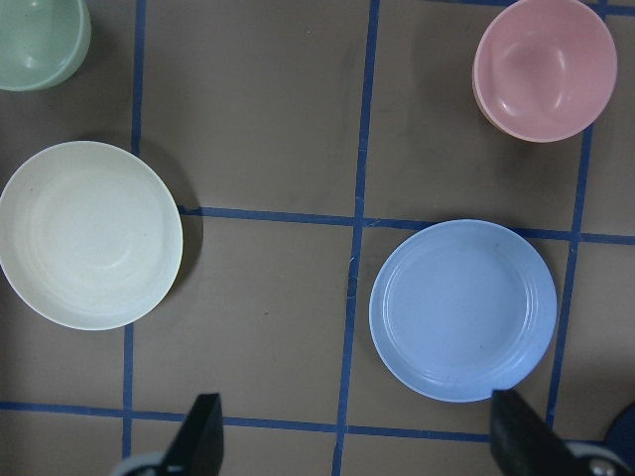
How far is the pink plate at (546,61) from me, looking through this camera? (Unit: millimeters)
474 millimetres
How broad is the blue plate at (463,311)? (Unit: millimeters)
201 millimetres
Next, the distance between the blue plate at (463,311) and the pink plate at (546,61). (Unit: millimeters)
277 millimetres
